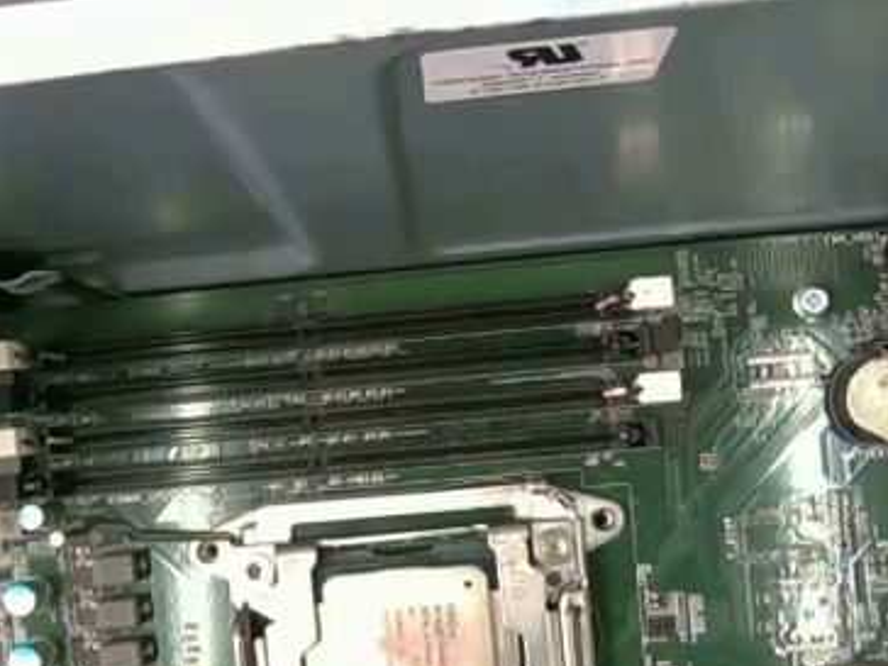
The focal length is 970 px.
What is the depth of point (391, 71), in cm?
11.8
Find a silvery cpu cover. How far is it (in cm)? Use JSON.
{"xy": [555, 618], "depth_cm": 22.1}
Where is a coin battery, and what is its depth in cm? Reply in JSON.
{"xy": [879, 393], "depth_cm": 21.7}
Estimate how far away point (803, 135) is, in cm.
15.8
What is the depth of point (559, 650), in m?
0.221
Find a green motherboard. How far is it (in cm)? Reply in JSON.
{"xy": [777, 576], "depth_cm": 22.4}
